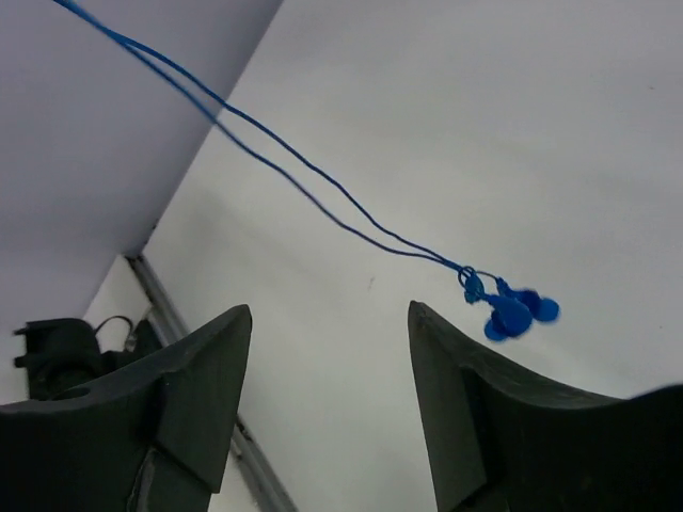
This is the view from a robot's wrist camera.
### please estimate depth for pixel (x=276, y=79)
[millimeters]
Around 568 millimetres.

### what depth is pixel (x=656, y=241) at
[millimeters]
I'd estimate 239 millimetres.

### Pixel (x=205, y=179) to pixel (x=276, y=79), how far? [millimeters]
Roughly 174 millimetres in a straight line.

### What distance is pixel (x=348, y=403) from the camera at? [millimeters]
Looks like 338 millimetres.

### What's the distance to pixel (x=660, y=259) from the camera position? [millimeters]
Approximately 235 millimetres.

